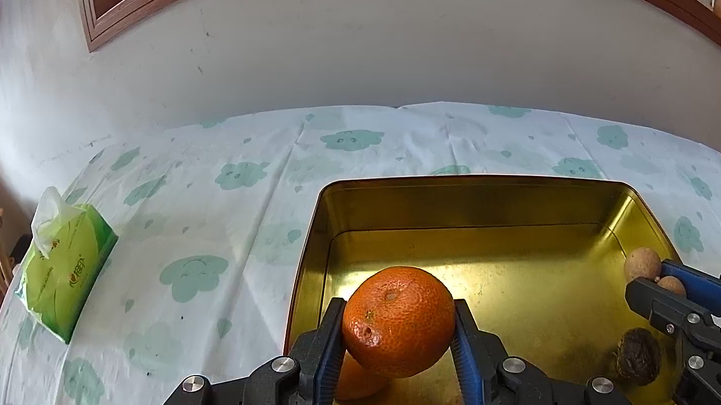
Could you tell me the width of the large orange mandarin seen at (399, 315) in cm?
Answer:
Just about 4.0 cm.
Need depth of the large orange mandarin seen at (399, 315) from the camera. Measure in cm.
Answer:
About 9.4 cm from the camera.
